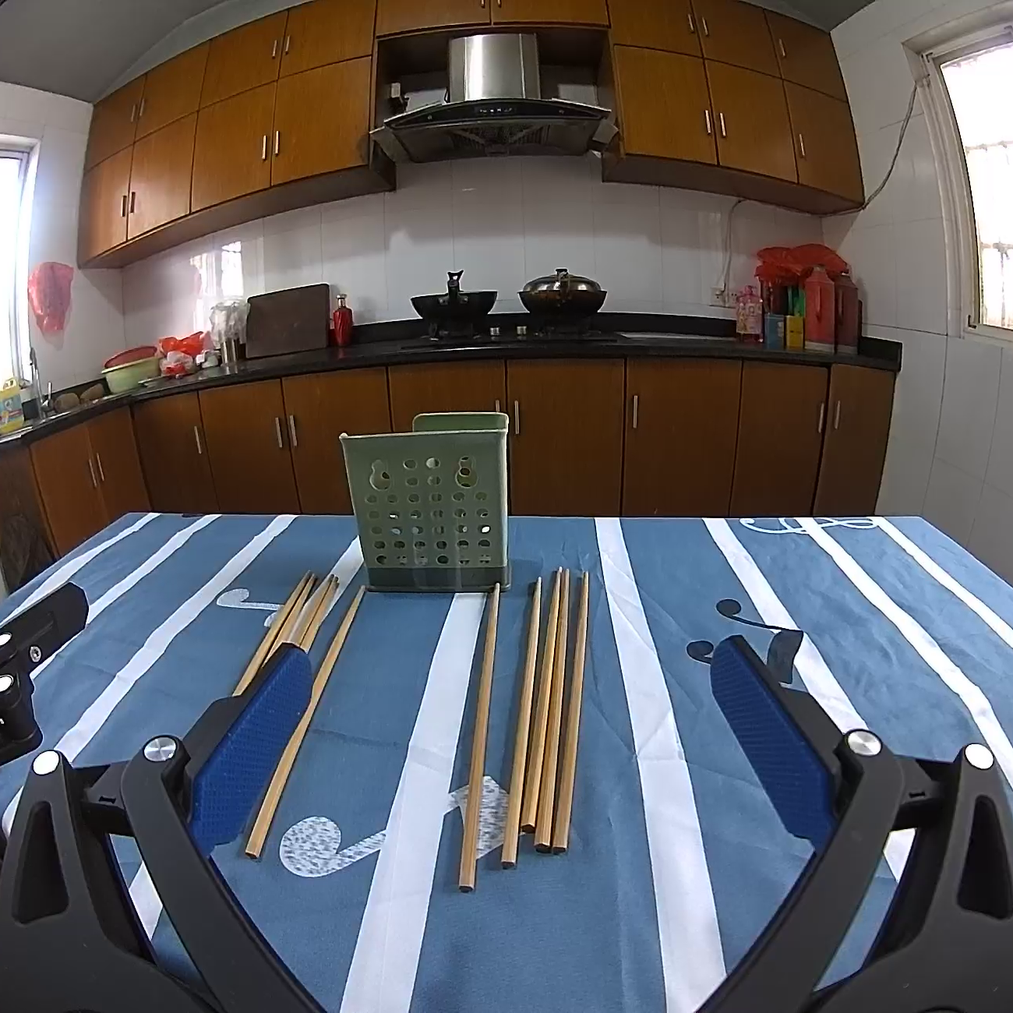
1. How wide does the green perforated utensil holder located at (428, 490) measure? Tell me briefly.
Best guess: 12.8 cm.
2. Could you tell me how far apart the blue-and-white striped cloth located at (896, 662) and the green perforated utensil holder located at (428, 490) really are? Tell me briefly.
Just about 40.8 cm.
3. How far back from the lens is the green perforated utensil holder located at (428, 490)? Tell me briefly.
Around 37.9 cm.
